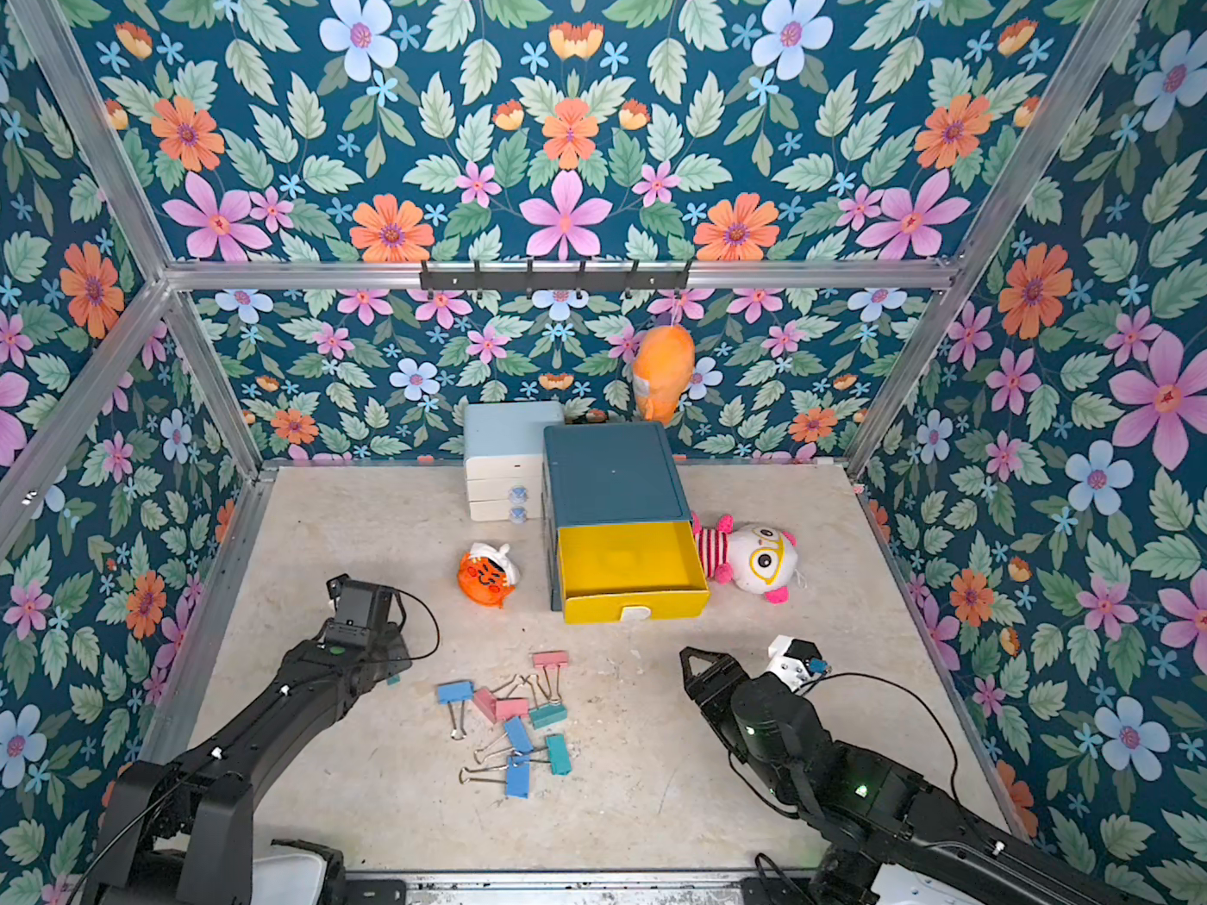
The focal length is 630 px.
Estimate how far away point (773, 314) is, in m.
1.029
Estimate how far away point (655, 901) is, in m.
0.764
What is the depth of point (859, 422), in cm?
119.6
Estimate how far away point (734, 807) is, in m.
0.837
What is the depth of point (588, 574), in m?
0.891
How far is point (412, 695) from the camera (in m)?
0.935
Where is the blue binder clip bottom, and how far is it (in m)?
(518, 769), 0.845 m
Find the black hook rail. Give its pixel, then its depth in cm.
(634, 277), 94.1 cm
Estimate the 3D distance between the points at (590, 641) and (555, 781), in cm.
22.3
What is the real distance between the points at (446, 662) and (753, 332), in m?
0.734
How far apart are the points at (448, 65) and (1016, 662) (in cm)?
108.0
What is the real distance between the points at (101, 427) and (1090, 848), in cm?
136.5
